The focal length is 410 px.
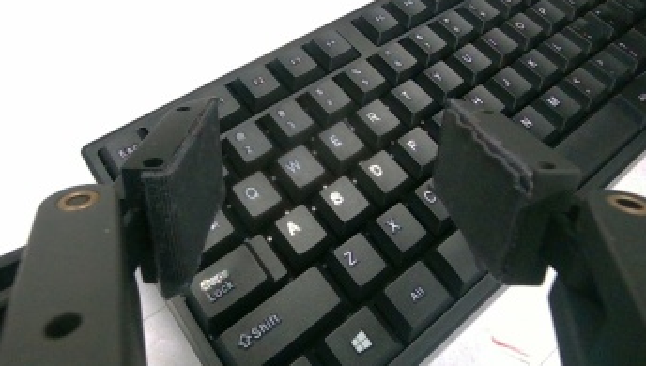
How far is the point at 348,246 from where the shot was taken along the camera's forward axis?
13.5 cm

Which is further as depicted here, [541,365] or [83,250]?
[541,365]

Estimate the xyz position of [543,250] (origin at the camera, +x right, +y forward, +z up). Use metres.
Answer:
(0.042, 0.080, -0.013)

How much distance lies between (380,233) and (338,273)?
2.0cm

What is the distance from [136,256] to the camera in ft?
0.24

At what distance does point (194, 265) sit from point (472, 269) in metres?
0.09

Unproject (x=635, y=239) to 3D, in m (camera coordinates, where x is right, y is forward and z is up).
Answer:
(0.049, 0.066, -0.009)

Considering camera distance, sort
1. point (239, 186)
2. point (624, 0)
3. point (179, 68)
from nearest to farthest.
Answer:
point (239, 186) < point (179, 68) < point (624, 0)

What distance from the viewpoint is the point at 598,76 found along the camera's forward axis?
0.614ft

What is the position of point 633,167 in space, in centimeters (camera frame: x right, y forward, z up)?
(13.8, 18.7, 0.7)

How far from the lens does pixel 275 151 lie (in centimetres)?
14.9

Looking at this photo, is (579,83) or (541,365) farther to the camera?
(579,83)

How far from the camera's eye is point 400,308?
129 millimetres

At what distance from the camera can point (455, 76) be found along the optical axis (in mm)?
173

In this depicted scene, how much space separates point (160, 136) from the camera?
0.09 m

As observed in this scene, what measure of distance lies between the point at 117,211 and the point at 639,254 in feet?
0.28

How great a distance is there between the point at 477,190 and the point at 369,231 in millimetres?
55

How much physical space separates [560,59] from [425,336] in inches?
5.54

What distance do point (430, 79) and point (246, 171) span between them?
8.6 cm

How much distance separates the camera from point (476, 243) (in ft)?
0.30

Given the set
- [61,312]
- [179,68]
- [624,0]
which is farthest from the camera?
[624,0]

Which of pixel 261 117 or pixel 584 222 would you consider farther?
pixel 261 117

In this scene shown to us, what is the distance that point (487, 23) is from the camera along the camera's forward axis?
0.627 ft
